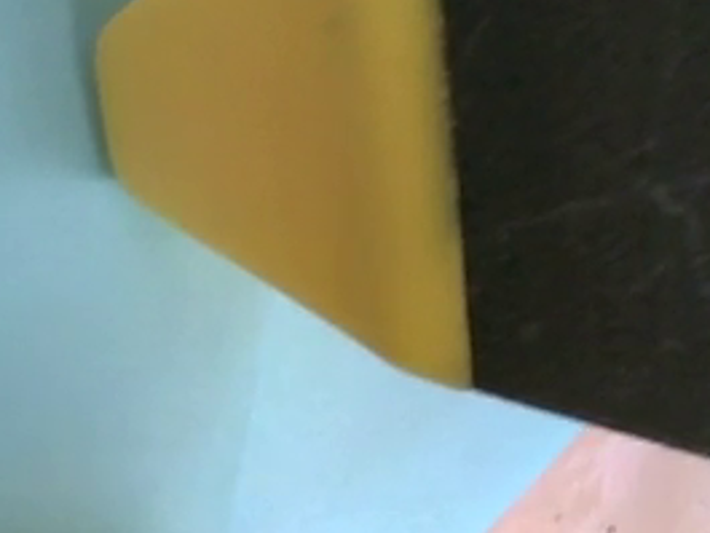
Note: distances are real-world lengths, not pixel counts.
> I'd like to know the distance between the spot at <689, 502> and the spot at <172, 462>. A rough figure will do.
10 centimetres
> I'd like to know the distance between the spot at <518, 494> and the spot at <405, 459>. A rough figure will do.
2 centimetres
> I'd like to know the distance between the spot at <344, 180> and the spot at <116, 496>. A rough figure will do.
4 centimetres
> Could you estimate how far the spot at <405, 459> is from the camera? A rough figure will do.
12 centimetres
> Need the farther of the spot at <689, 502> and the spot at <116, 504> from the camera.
The spot at <689, 502>
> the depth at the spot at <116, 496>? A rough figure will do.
9 centimetres
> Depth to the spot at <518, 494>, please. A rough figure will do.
14 centimetres
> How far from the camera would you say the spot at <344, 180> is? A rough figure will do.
7 centimetres
